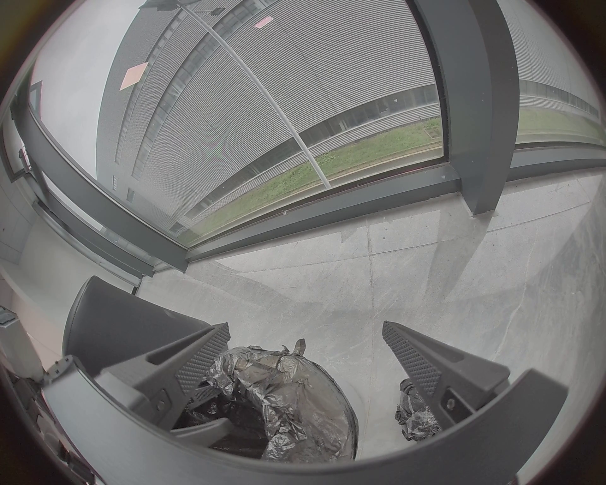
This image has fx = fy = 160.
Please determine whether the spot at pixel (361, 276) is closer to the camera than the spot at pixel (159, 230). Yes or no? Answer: yes
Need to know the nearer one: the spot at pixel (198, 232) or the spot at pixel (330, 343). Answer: the spot at pixel (330, 343)
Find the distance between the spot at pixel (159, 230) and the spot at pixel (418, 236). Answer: 123.1 centimeters
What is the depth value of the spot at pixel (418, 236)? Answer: 30.8 centimeters
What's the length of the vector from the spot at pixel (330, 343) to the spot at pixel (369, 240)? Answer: 24.6 centimeters
